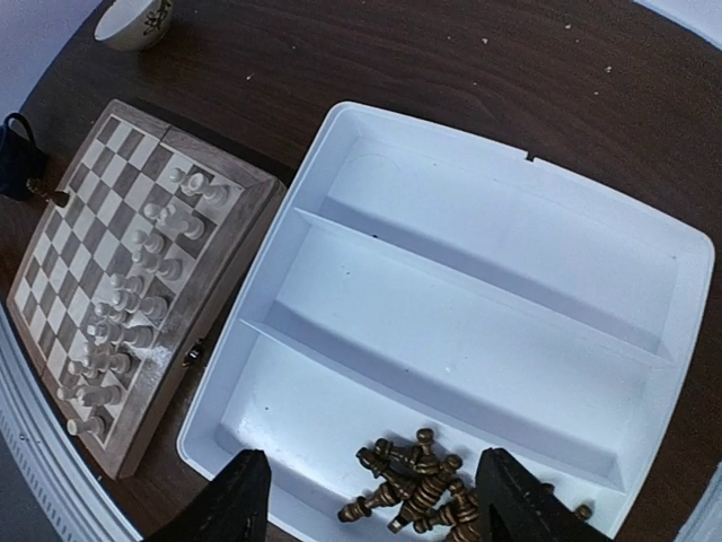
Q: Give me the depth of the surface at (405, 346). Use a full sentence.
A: The z-distance from the camera to the surface at (405, 346) is 23.8 centimetres.
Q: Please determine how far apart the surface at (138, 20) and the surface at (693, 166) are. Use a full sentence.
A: The distance of the surface at (138, 20) from the surface at (693, 166) is about 58.8 centimetres.
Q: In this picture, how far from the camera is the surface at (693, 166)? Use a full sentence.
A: The estimated depth of the surface at (693, 166) from the camera is 22.1 centimetres.
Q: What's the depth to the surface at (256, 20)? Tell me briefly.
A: The camera depth at the surface at (256, 20) is 35.7 centimetres.
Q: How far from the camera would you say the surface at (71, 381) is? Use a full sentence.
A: The camera sees the surface at (71, 381) at a depth of 26.9 centimetres.
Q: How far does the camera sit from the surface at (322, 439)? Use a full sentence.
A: Along the camera's viewing axis, the surface at (322, 439) is 23.5 centimetres out.
